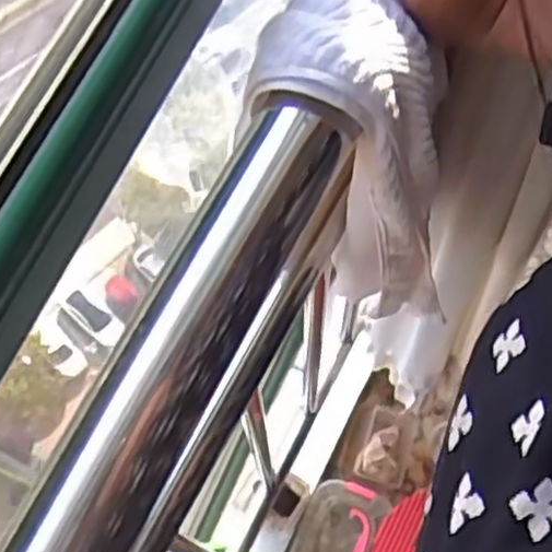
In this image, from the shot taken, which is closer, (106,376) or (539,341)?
(539,341)

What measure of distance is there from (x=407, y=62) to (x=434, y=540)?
276mm

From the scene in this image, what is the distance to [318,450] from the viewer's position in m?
1.63

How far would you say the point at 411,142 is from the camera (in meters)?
0.51

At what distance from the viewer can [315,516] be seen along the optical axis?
1.30 m

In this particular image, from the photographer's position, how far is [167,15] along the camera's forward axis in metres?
0.44

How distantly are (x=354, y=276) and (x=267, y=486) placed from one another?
26.29 inches

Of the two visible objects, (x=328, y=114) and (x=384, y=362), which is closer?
(x=328, y=114)

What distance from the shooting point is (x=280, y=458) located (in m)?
1.27

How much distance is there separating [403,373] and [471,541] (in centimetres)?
83.9

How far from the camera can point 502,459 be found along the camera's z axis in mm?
322

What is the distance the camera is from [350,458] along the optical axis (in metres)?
1.41

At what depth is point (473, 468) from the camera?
0.33 m

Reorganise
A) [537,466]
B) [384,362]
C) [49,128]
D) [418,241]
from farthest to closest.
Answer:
[384,362] → [418,241] → [49,128] → [537,466]

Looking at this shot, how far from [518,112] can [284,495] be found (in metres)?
0.76

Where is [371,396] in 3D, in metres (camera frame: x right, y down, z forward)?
(0.167, 0.211, 1.390)

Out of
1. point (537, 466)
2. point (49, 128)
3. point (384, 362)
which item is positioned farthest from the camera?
point (384, 362)

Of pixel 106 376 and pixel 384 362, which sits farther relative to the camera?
pixel 384 362

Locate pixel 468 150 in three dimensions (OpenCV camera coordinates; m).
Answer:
(0.168, -0.109, 0.702)

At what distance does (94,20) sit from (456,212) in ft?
1.48

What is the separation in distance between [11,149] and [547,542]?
29.6 cm

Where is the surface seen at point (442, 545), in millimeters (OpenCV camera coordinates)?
(71, 116, 335)

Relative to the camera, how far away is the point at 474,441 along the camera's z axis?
0.34m
